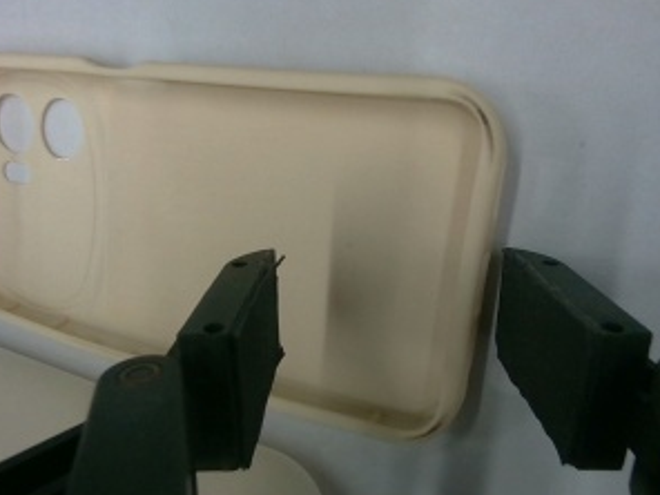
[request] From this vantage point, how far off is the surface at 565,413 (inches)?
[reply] 2.8 inches.
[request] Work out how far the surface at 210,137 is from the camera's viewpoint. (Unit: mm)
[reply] 135 millimetres.
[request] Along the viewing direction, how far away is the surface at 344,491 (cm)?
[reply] 13.6 centimetres.
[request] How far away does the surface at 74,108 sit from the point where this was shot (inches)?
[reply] 6.0 inches.
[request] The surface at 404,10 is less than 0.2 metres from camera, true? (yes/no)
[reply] Yes.
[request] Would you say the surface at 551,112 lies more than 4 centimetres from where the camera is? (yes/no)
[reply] Yes.
